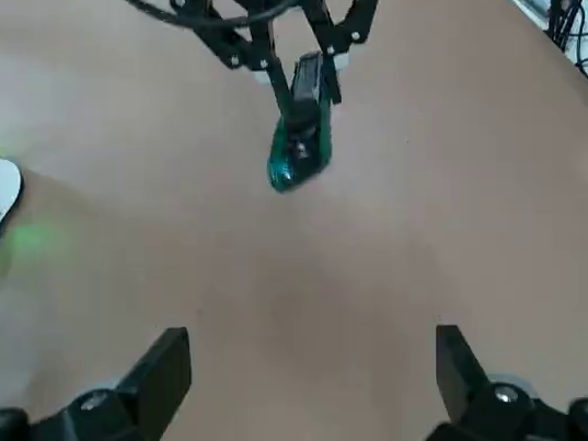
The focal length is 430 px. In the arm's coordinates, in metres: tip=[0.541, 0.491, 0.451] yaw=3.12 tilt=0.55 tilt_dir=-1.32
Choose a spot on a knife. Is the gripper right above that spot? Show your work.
Knife: at (297, 139)
Spot straight below the gripper: (389, 355)
Error right in the image: about -0.029 m
Error up in the image: about 0.118 m
Image right, in the arm's axes = (cos(yaw), sin(yaw)) = (cos(3.12), sin(3.12)) = (-1.000, 0.022)
Image up, in the arm's axes = (-sin(yaw), cos(yaw)) = (-0.022, -1.000)
Move = error right * image right + error up * image up = -0.029 * (-1.000, 0.022) + 0.118 * (-0.022, -1.000) = (0.026, -0.119) m
Target = tip + move = (0.541, 0.491) + (0.026, -0.119) = (0.567, 0.372) m
Distance to move = sqrt(0.026^2 + (-0.119)^2) = 0.122 m
Lined up (within 0.02 m)? 0.122 >= 0.02, so no
